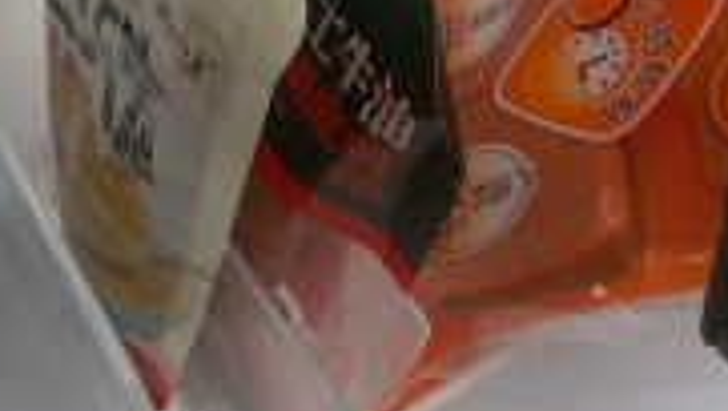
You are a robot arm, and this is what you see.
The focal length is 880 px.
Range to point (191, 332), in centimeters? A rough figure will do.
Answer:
20cm
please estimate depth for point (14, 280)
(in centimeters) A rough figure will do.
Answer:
25cm
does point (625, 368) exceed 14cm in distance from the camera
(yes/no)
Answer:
yes
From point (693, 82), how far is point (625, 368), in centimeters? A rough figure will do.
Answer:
10cm
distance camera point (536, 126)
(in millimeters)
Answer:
238mm
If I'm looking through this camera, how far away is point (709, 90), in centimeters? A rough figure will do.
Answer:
21cm
